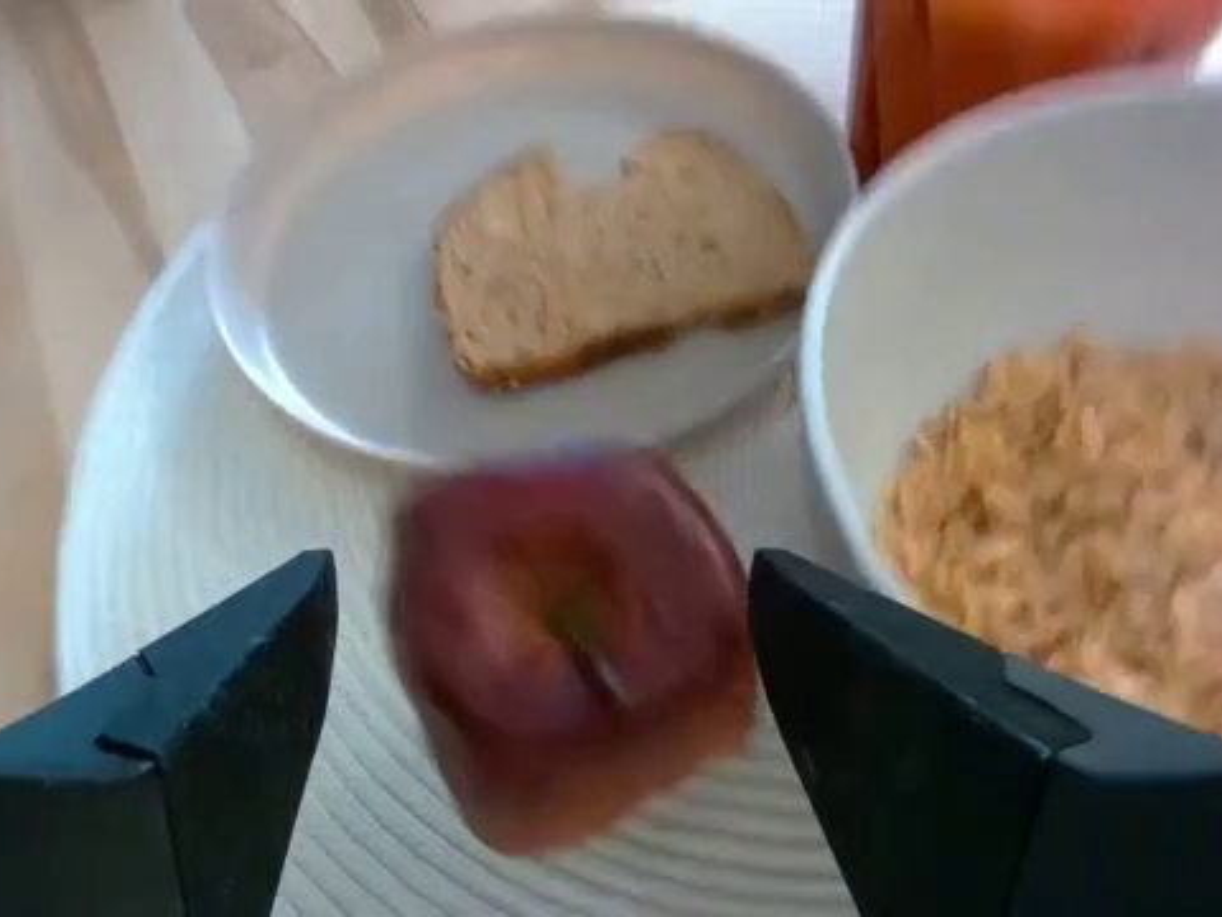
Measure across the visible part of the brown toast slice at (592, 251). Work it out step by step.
True size ≈ 10.3 cm
Edge pixels: (435, 297), (780, 196)
Size in the image = √((780 − 435)² + (297 − 196)²) = 359 px
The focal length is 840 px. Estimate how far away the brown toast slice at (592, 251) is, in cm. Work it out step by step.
Distance = focal length × true size / size in the image = 840 × 10.3 / 359 = 24.1 cm
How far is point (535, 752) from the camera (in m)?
0.11
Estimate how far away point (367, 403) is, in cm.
22.6
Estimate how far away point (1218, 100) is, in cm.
15.3
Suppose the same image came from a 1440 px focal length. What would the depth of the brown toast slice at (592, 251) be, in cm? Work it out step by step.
Distance = focal length × true size / size in the image = 1440 × 10.3 / 359 = 41.3 cm
